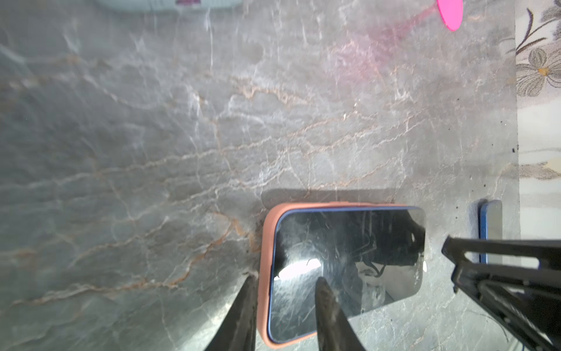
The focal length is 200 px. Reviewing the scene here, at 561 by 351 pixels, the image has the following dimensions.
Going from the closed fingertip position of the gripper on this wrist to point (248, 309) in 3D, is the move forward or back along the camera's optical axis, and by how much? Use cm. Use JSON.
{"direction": "back", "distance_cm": 2.2}

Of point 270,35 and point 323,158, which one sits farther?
point 323,158

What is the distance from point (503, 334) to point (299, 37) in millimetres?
576

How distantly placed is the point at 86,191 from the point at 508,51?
2.190ft

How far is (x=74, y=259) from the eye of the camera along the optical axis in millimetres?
75

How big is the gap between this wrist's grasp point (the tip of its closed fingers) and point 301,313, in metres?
0.031

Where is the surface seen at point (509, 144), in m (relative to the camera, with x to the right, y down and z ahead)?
(0.445, -0.053, 0.391)

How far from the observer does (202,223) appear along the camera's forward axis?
0.322 feet

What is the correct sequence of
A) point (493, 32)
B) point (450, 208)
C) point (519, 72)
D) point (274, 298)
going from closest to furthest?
point (274, 298) → point (450, 208) → point (493, 32) → point (519, 72)

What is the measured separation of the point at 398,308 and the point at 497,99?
406 millimetres

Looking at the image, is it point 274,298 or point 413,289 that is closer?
point 274,298

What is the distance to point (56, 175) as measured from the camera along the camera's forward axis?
0.239 ft

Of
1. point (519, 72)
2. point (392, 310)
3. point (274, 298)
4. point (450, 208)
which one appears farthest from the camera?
point (519, 72)

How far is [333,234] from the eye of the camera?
0.395 feet

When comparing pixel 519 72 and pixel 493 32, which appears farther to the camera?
pixel 519 72

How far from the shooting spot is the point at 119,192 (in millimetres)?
82

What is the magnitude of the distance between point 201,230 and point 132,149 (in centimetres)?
4.6

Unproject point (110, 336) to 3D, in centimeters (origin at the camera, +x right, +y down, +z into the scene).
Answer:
(-7.3, 6.2, 8.0)

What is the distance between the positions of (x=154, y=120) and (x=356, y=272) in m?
0.143

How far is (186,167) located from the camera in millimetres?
95

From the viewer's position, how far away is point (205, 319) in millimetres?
99

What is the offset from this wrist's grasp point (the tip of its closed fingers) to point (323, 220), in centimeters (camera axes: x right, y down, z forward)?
(2.2, -2.5, 2.3)

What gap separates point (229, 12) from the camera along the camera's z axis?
4.17 inches

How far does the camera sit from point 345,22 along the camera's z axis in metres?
0.152

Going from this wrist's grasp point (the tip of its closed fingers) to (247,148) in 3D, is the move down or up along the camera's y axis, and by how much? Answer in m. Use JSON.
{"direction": "up", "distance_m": 0.064}

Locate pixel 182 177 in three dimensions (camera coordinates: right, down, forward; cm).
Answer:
(-5.0, 0.2, 9.4)

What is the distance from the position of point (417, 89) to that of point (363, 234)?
164 millimetres
